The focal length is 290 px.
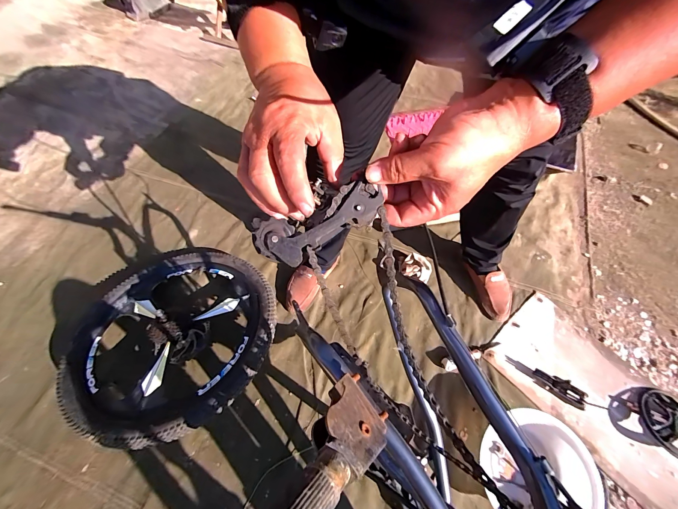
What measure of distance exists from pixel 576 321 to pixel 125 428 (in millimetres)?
1227

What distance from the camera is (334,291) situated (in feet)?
3.055

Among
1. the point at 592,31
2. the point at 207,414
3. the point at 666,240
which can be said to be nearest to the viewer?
the point at 592,31

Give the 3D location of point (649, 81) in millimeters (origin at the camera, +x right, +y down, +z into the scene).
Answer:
(219, -122, 204)

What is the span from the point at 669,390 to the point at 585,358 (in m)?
0.201

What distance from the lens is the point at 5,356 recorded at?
84.3cm

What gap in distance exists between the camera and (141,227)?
3.512 feet

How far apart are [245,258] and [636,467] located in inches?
47.00

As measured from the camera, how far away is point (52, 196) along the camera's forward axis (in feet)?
3.756

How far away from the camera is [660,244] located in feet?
3.392

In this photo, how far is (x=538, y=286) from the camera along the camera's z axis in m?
0.937

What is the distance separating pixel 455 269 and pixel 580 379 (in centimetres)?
43.6

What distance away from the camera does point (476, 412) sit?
741 millimetres

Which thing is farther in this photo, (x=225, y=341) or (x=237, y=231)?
(x=237, y=231)

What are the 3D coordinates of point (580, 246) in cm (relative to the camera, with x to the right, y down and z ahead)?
(85.8, -2.7, 102.4)

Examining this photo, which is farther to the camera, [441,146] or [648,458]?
[648,458]

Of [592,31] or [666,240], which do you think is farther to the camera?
[666,240]

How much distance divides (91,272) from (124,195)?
329 millimetres

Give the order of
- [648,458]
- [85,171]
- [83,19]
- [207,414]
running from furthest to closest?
[83,19]
[85,171]
[648,458]
[207,414]

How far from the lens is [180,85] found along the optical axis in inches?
57.61

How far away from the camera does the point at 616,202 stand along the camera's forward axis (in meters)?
1.137

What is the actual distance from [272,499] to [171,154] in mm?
1285

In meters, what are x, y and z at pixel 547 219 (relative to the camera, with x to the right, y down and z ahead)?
(0.773, -0.129, 1.070)
